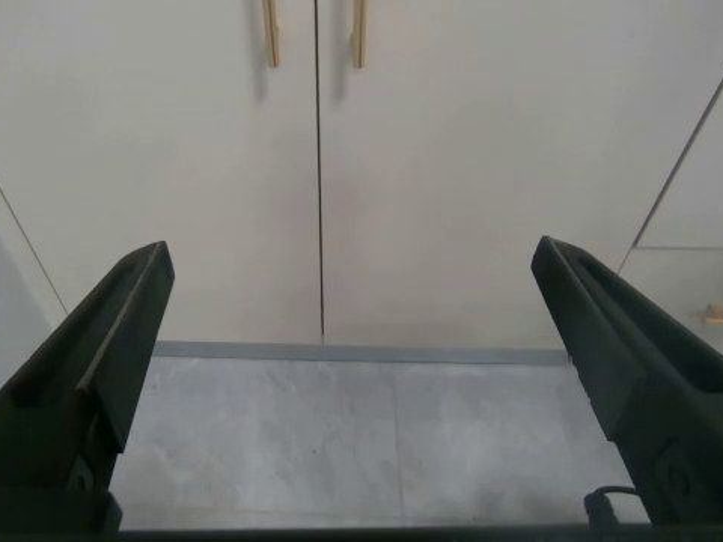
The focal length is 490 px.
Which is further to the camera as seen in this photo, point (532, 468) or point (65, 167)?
point (532, 468)

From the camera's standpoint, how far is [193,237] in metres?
0.627

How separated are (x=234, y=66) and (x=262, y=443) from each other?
1.883 feet

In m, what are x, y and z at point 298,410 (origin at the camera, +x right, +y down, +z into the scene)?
(-0.109, 0.241, 0.826)

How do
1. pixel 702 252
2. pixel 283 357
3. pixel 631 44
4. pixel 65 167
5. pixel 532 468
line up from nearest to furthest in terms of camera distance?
pixel 631 44 → pixel 65 167 → pixel 702 252 → pixel 532 468 → pixel 283 357

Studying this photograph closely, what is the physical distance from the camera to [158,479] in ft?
2.380

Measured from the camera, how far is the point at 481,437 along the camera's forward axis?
805 mm

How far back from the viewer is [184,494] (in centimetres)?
71.2

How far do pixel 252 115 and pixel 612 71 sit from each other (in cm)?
36.4

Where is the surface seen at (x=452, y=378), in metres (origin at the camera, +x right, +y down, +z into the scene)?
(0.162, 0.195, 0.886)

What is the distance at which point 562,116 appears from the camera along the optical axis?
0.525 metres

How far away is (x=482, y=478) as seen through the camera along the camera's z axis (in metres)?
0.755

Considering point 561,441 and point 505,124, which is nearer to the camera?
point 505,124

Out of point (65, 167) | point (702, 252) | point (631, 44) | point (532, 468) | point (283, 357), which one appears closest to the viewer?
point (631, 44)

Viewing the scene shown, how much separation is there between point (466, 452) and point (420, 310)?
0.819 feet

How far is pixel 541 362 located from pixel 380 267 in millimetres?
420

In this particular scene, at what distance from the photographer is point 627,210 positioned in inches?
24.03

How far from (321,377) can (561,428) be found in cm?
41.2

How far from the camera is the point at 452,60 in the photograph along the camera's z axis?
18.96 inches

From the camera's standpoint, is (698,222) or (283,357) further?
(283,357)

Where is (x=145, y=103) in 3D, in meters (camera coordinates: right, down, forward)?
(-0.231, -0.180, 0.499)

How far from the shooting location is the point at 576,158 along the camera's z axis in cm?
56.0

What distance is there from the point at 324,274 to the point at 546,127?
1.077 ft
